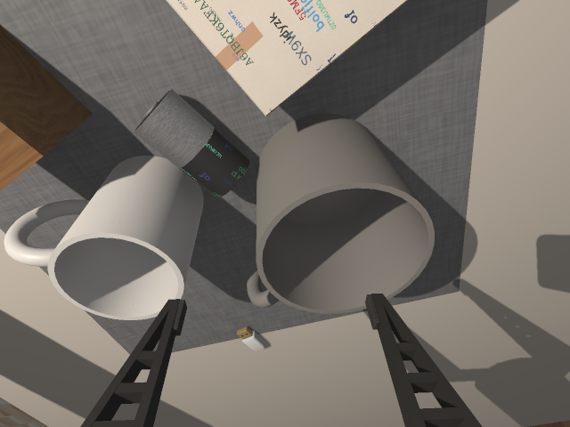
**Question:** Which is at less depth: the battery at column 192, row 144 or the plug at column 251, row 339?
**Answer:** It looks like the battery is nearer.

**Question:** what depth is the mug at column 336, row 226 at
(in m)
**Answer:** 0.254 m from the camera.

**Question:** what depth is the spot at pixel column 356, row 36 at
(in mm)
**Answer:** The spot at pixel column 356, row 36 sits about 149 mm away.

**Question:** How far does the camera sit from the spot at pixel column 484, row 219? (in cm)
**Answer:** It's roughly 27.3 cm from the lens.

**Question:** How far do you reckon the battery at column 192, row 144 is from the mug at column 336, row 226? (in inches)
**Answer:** They're about 4.9 in apart.

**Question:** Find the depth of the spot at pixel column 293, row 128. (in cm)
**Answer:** 20.3 cm from the camera.

